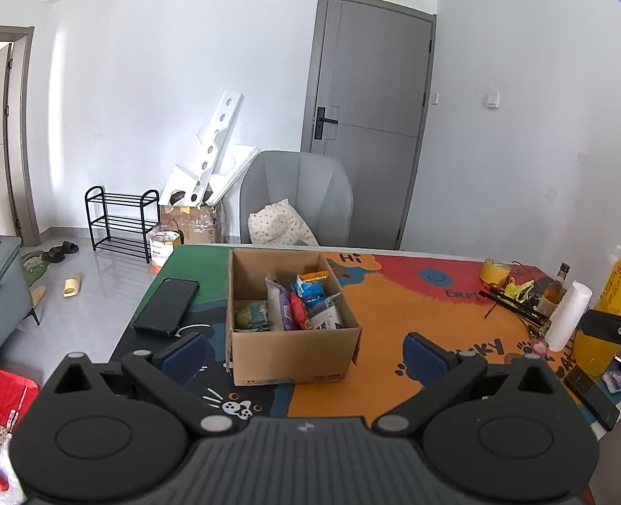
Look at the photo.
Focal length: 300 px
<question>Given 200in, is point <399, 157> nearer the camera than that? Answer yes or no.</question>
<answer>yes</answer>
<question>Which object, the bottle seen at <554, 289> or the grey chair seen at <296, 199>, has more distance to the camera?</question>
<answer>the grey chair</answer>
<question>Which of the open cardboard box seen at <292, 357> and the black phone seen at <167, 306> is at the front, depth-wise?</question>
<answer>the open cardboard box</answer>
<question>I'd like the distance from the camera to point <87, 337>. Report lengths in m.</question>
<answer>1.220m</answer>
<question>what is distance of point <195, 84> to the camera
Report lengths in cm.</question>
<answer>174.6cm</answer>
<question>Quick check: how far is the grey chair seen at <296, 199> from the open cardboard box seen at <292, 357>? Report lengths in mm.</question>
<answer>1007mm</answer>
